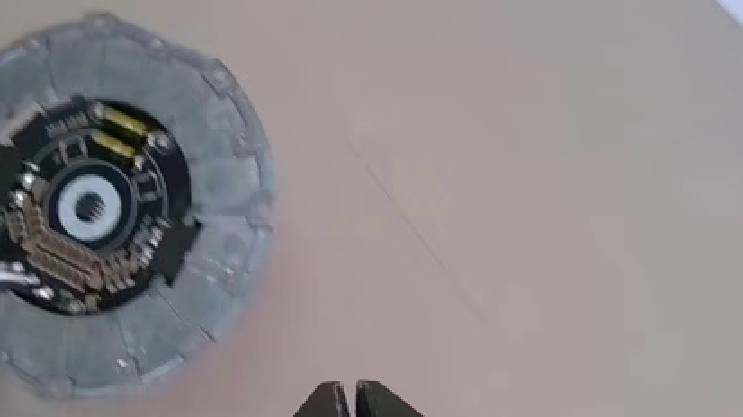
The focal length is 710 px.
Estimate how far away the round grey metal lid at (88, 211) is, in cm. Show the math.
Actual size ≈ 8.4 cm
Edge pixels: (4, 363), (180, 48)
Apparent size = √((180 − 4)² + (363 − 48)²) = 361 px
Depth = focal length × actual size ÷ apparent size = 710 × 8.4 ÷ 361 = 16.5 cm
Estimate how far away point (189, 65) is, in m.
0.17
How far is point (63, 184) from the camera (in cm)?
16.9
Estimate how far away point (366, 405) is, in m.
0.09
